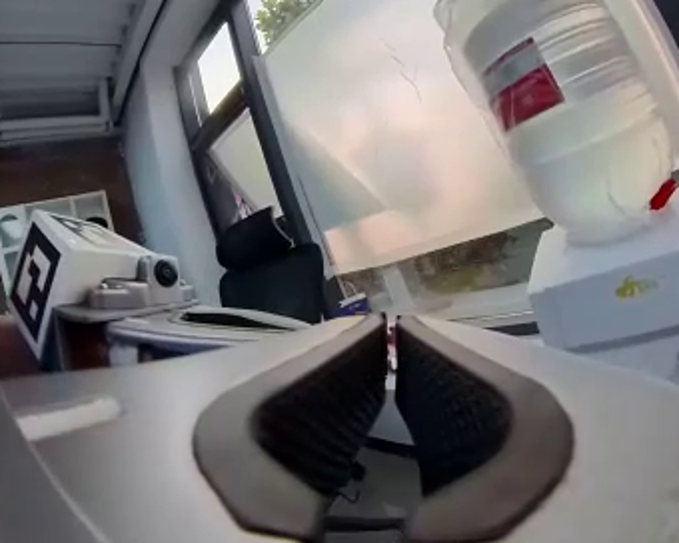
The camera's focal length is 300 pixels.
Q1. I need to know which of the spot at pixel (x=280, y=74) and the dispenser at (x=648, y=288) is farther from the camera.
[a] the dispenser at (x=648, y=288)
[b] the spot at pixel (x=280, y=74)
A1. [b] the spot at pixel (x=280, y=74)

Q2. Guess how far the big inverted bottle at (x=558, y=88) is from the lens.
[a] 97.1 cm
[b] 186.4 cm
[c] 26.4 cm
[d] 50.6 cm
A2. [c] 26.4 cm

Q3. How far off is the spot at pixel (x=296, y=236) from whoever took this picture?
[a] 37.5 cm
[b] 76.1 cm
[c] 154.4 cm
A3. [c] 154.4 cm

